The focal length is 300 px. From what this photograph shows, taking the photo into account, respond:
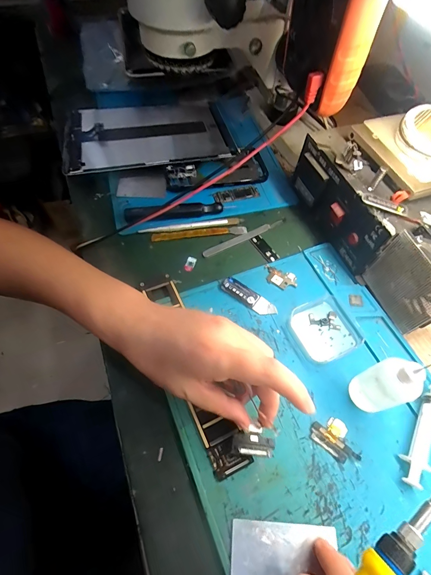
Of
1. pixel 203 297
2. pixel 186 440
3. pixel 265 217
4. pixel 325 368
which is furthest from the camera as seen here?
pixel 265 217

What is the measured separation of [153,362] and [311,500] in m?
0.17

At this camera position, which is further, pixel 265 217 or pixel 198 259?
pixel 265 217

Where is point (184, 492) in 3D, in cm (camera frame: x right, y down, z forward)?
(-2.5, 16.8, 24.7)

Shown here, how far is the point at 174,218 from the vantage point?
38.6cm

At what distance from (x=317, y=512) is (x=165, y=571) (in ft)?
0.41

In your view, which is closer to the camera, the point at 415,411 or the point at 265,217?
the point at 415,411

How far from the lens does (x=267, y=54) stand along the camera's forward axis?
0.36m

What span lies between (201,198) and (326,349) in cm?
25.4

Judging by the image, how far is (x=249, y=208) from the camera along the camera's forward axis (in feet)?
1.34

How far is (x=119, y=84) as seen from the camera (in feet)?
1.60

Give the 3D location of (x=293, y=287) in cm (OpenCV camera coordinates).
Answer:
(8.9, 0.0, 34.6)

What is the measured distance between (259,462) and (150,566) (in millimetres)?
109

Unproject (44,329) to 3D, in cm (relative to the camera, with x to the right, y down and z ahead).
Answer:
(-64.4, 16.0, 113.7)

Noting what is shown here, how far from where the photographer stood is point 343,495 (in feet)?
0.81

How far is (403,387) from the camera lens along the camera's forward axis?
232 mm

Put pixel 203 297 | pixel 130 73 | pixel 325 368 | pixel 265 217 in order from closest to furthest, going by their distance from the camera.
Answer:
pixel 325 368 < pixel 203 297 < pixel 265 217 < pixel 130 73

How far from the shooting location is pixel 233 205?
0.41m

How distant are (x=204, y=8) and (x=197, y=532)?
0.46 meters

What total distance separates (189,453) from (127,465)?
0.05 meters

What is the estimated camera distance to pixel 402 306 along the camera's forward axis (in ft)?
1.03

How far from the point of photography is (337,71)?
254mm

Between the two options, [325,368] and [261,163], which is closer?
[325,368]
